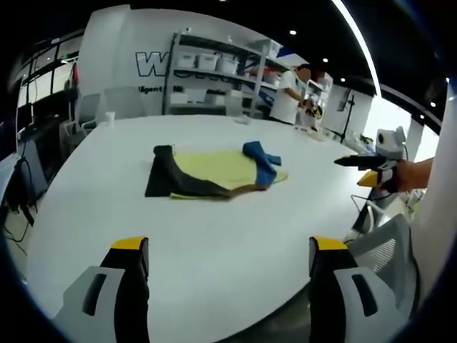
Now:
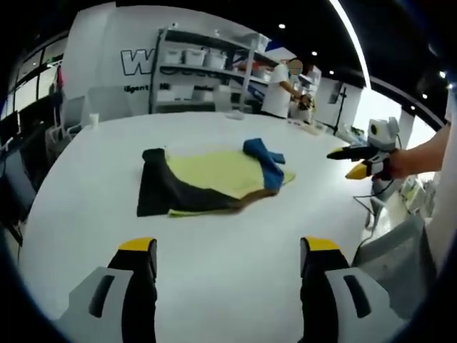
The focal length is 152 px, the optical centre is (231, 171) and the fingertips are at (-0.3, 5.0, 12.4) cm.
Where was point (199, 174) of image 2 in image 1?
[201, 168]
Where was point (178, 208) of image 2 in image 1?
[179, 192]
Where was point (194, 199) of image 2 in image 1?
[193, 187]
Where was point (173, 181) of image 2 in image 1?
[177, 172]
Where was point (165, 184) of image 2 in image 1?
[170, 175]
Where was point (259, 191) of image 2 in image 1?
[250, 185]
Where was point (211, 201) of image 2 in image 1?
[207, 190]
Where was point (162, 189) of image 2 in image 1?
[167, 178]
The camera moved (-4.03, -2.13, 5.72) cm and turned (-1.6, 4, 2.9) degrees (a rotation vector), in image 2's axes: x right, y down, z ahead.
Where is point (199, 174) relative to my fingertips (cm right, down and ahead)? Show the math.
Same point in image 1: (201, 168)
Lens distortion: small
With the camera's turn undone = (201, 168) rotated by (1.6, -4, -2.9) degrees = (190, 165)
Disparity in x = 190 - 199 = -9 px, too small to triangulate
Depth ≈ 36.5 cm
Right of the camera = (x - centre x) × depth / focal length = (199 - 231) × 36.5 / 152 = -7.7 cm
Down from the camera = (y - centre y) × depth / focal length = (174 - 171) × 36.5 / 152 = 0.7 cm
Offset = (right, down, depth) - fingertips = (-7.7, 0.7, 36.5) - (-0.3, 5.0, 12.4) = (-7.4, -4.3, 24.1) cm
Between the fingers? no
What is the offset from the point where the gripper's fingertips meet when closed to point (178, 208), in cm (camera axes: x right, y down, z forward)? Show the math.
Same point in image 1: (179, 192)
Lens distortion: small
With the camera's turn undone = (179, 192) rotated by (1.6, -4, -2.9) degrees = (168, 191)
Disparity in y = 191 - 208 = -17 px
Pixels from centre = 191 - 171 = 20 px
Depth = (focal length × move down - pixels from centre × move ahead) / disparity = (152 × (-2.13) - 20 × 5.72) / (-17) = (-323.76 - 114.4) / (-17) = -438.16 / (-17) = 25.8 cm
Right of the camera ≈ -9.5 cm
Down from the camera ≈ 6.6 cm
Offset = (right, down, depth) - fingertips = (-9.5, 6.6, 25.8) - (-0.3, 5.0, 12.4) = (-9.2, 1.6, 13.4) cm
Between the fingers? no
